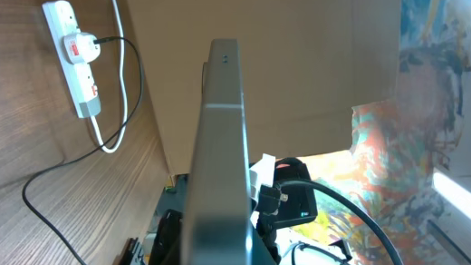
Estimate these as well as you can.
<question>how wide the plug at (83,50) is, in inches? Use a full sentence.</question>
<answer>Measured across, the plug at (83,50) comes to 1.8 inches.</answer>
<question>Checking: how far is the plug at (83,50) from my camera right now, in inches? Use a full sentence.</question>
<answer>The z-distance from the camera to the plug at (83,50) is 19.1 inches.</answer>
